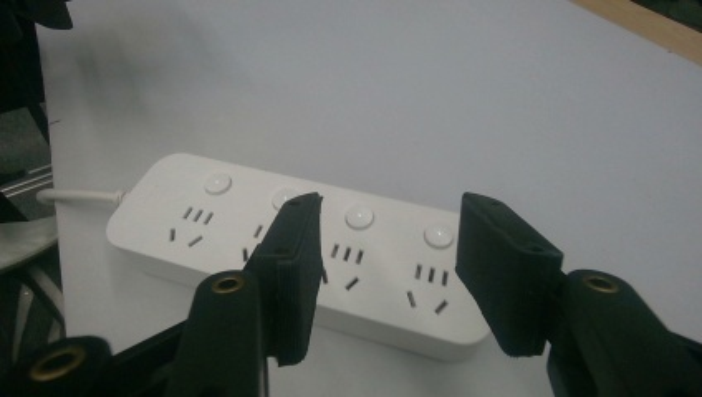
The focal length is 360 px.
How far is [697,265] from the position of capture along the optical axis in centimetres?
20.9

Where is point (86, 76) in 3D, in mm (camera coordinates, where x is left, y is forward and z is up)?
(238, 323, 110)

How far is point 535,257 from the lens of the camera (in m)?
0.071

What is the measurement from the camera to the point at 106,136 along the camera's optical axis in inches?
10.93

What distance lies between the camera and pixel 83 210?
0.236 m

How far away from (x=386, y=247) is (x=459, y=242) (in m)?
0.082

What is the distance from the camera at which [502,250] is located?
3.08 inches

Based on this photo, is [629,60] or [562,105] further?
[629,60]

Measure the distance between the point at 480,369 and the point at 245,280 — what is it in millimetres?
155

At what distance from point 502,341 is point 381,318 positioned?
0.281 ft

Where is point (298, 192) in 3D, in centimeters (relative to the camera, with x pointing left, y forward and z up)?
(2.9, 20.2, 0.3)

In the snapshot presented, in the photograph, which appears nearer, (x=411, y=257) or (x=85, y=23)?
(x=411, y=257)

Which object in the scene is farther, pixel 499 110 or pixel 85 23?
pixel 85 23

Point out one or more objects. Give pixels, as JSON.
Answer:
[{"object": "strip", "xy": [323, 255]}]

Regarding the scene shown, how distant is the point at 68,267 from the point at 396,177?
21.0 cm

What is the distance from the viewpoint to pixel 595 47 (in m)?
0.342

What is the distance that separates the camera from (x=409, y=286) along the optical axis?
0.169 m

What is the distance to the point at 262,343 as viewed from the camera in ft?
0.182
